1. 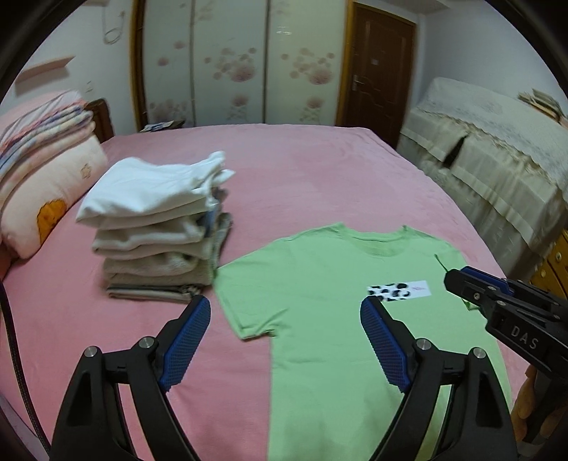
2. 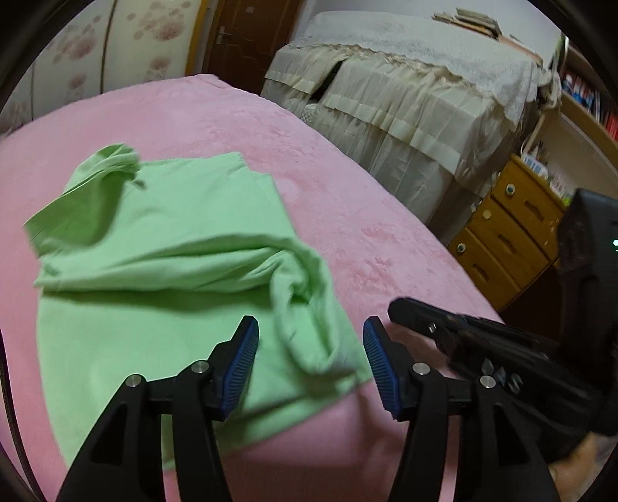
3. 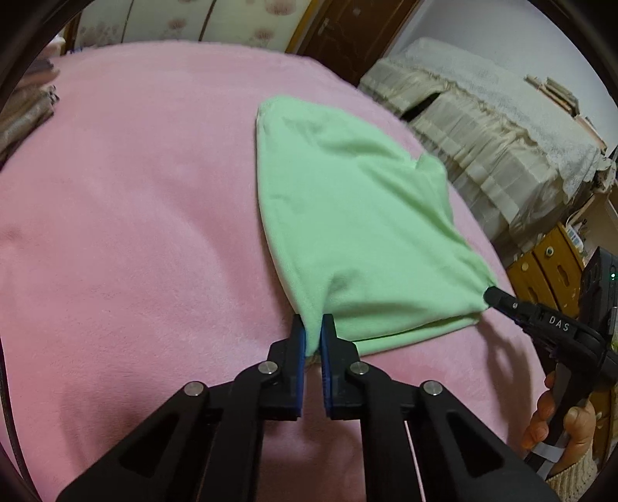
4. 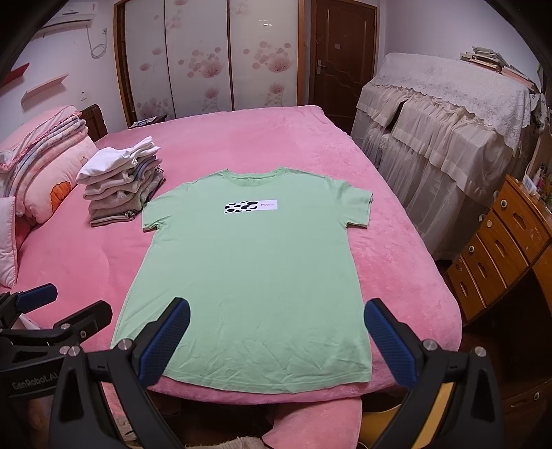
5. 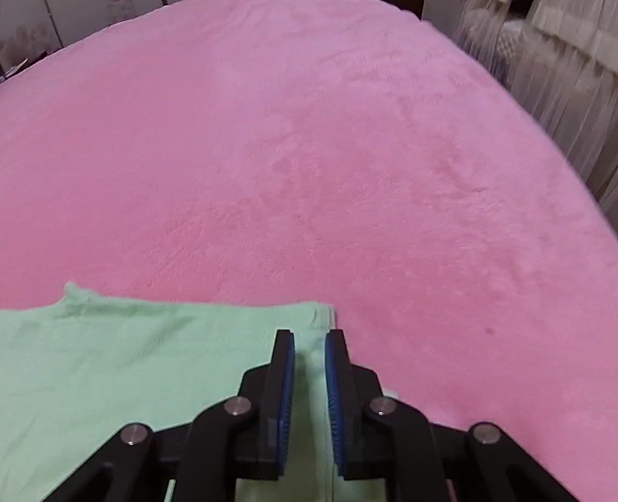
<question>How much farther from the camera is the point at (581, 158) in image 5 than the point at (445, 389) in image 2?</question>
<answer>0.476 m</answer>
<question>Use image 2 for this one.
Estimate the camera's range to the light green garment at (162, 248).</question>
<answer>About 0.119 m</answer>
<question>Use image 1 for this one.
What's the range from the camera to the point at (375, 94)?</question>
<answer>About 2.028 m</answer>
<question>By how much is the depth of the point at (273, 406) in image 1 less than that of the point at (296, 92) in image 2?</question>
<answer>0.798 m</answer>
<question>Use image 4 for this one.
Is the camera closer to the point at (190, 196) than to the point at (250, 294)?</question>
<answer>No</answer>
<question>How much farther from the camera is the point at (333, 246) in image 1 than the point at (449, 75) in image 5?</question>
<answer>0.193 m</answer>
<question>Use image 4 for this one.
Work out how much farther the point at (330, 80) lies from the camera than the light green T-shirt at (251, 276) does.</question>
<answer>About 1.705 m</answer>
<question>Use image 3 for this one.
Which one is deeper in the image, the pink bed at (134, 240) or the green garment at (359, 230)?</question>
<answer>The green garment</answer>
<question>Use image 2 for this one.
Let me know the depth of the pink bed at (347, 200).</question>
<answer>About 0.268 m</answer>
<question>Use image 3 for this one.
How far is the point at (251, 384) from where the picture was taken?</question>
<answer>About 0.067 m</answer>
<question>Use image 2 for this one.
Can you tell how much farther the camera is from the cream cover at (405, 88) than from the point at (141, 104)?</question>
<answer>About 0.231 m</answer>
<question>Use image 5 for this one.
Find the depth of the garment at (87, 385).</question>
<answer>About 0.132 m</answer>
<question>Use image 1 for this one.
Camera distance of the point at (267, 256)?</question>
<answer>About 0.418 m</answer>
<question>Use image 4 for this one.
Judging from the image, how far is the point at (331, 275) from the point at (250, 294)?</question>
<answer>About 0.151 m</answer>
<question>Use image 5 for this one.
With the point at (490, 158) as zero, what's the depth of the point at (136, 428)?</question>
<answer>About -0.125 m</answer>
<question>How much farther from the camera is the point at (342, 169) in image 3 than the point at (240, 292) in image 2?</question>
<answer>0.068 m</answer>
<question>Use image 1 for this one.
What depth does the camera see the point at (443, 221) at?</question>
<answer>About 0.521 m</answer>
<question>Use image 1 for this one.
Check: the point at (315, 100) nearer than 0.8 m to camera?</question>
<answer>No</answer>
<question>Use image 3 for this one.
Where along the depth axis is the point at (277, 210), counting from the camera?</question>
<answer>About 0.154 m</answer>
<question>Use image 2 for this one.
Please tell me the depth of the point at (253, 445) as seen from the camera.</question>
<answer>About 0.093 m</answer>
